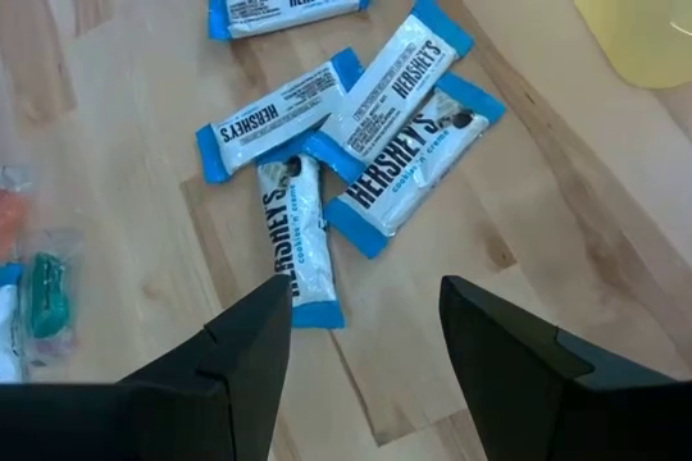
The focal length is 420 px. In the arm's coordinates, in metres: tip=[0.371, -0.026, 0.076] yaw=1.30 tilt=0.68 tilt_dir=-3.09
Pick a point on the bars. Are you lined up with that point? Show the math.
Bars: pixel (340, 115)
Where the gripper would land if lowered straight down: (407, 319)
Error right in the image ≈ -0.024 m
Error up in the image ≈ 0.092 m
Image right, in the arm's axes = (cos(yaw), sin(yaw)) = (cos(1.30), sin(1.30)) = (0.267, 0.964)
Image up, in the arm's axes = (-sin(yaw), cos(yaw)) = (-0.964, 0.267)
Move = error right · image right + error up · image up = -0.024 · (0.267, 0.964) + 0.092 · (-0.964, 0.267) = (-0.095, 0.001) m
Goal = tip + move = (0.371, -0.026) + (-0.095, 0.001) = (0.276, -0.025) m
Length of the move = √((-0.095)² + 0.001²) = 0.095 m
Lined up (within 0.02 m)? 0.095 ≥ 0.02, so no
